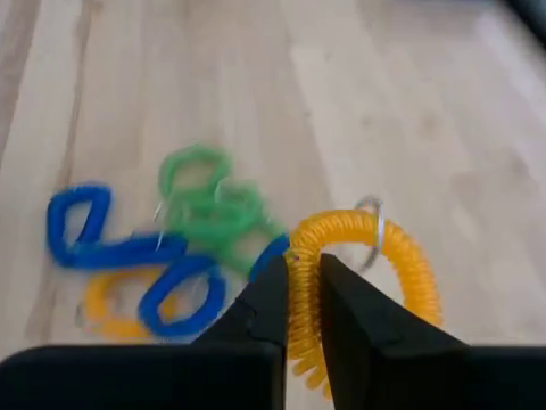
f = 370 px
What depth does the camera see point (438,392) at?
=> The camera is 0.041 m from point (438,392).
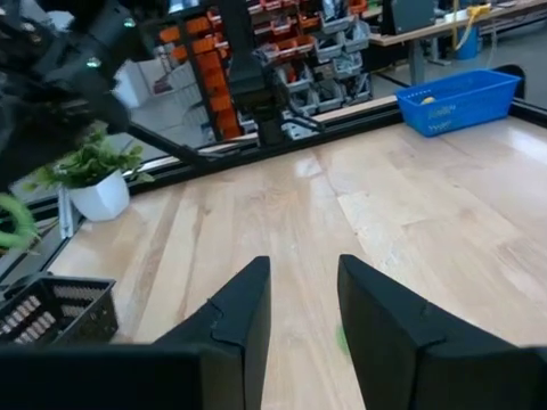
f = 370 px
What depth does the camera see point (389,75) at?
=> The camera is 3.572 m from point (389,75).
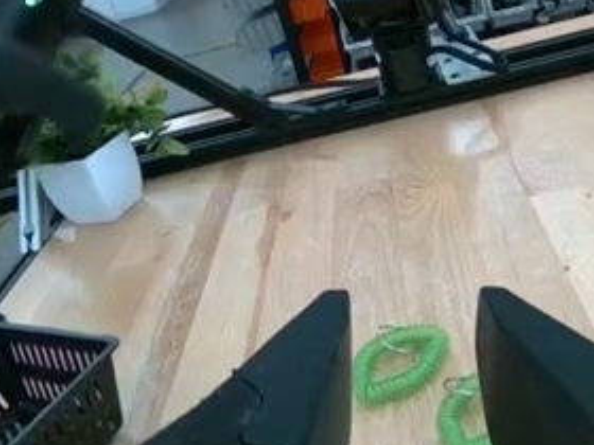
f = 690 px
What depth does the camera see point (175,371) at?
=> The camera is 0.414 m from point (175,371).
